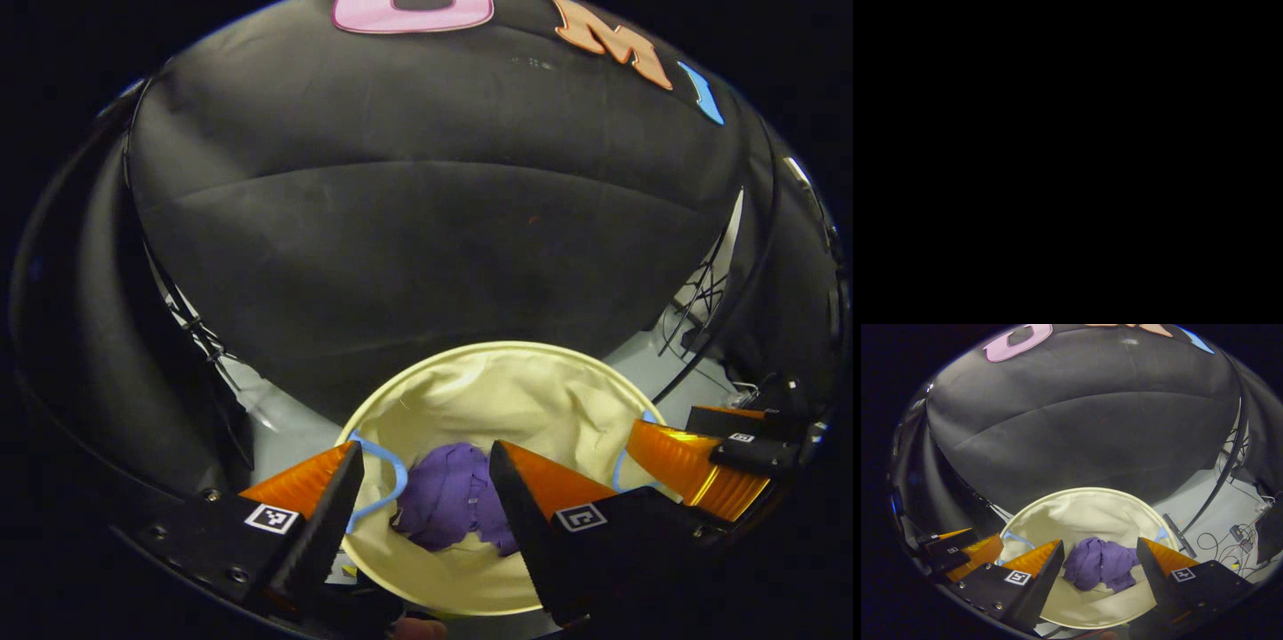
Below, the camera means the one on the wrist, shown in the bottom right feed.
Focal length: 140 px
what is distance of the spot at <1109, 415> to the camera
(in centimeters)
The distance from the camera to the spot at <1109, 415> is 38.1 centimeters.
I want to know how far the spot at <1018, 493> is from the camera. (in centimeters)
The distance between the lens and the spot at <1018, 493> is 65.9 centimeters.
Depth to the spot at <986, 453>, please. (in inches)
In camera coordinates, the spot at <986, 453> has a depth of 19.1 inches.
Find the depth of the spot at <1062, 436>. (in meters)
The spot at <1062, 436> has a depth from the camera of 0.443 meters.
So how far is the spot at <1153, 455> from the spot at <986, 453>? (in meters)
The estimated distance from the spot at <986, 453> to the spot at <1153, 455> is 0.665 meters.
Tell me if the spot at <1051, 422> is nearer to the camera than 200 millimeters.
No
